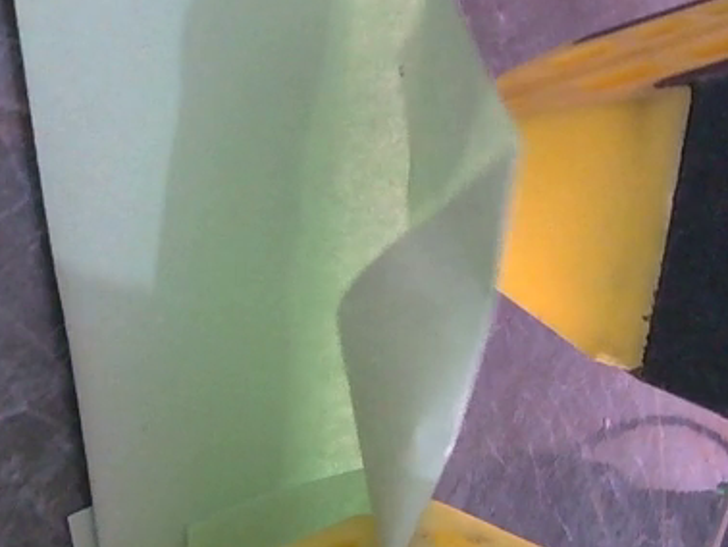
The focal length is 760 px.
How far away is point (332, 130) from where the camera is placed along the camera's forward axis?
128 mm

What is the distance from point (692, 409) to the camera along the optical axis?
295 millimetres

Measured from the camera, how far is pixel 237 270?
10.6 centimetres

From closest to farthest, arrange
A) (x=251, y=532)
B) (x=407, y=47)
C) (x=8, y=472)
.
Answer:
(x=8, y=472)
(x=251, y=532)
(x=407, y=47)

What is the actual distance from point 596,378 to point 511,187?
0.444 ft

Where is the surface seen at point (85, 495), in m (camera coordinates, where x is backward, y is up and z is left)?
(-0.083, -0.024, 0.030)

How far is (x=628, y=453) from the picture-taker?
22.6cm

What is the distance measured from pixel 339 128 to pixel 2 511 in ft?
0.258

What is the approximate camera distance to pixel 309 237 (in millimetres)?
119

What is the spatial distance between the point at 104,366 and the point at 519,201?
0.053 m

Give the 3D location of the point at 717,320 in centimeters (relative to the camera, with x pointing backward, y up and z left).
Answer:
(-8.8, -0.6, -4.2)

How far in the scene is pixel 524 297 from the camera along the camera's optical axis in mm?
97

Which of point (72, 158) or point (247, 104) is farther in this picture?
point (247, 104)

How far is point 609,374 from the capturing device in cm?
22.3

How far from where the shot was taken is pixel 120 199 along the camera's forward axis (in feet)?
0.301

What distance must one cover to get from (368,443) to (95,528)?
0.032m

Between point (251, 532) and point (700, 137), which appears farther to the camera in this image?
point (251, 532)

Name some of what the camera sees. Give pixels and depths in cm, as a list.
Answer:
- paper (212, 166): 10.5 cm
